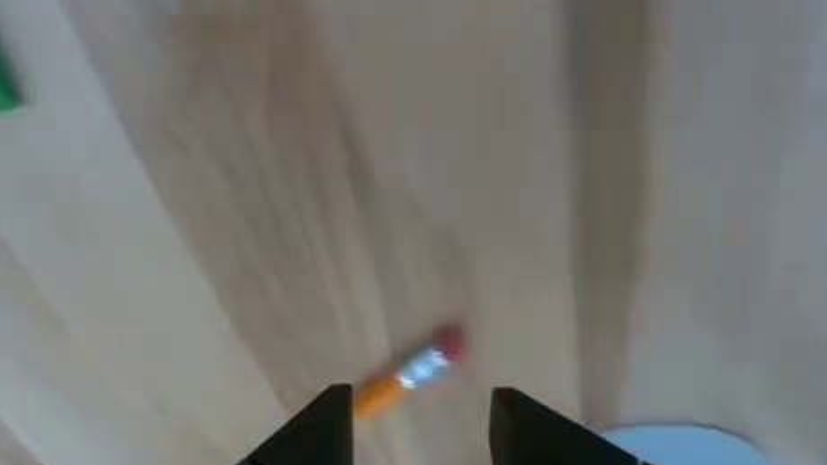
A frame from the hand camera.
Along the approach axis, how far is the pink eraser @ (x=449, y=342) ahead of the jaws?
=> About 4.9 centimetres
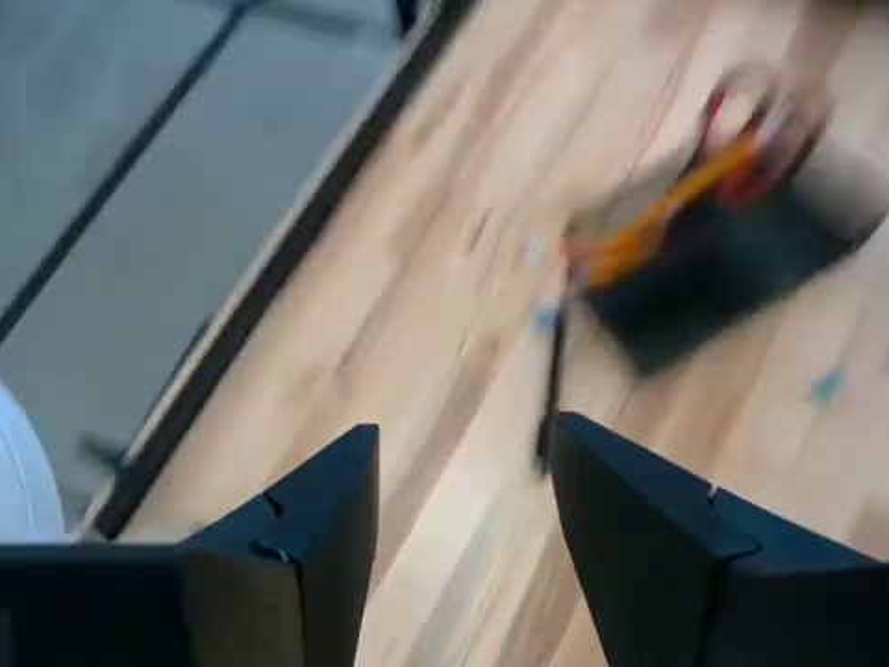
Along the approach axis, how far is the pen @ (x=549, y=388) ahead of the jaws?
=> About 34.3 centimetres
